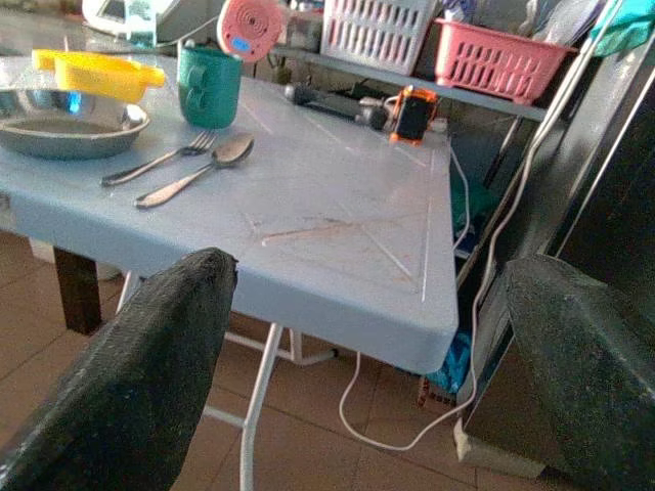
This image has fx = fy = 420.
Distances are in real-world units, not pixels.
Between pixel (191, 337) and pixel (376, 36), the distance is 973 mm.
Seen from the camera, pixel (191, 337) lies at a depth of 76 mm.
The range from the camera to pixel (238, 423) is 866 mm.
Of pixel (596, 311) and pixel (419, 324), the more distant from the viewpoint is pixel (419, 324).
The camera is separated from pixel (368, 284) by 329 mm.
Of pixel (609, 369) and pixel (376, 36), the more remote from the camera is pixel (376, 36).
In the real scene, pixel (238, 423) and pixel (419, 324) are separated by 698 mm, point to point.
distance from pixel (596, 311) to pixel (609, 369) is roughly 10 mm
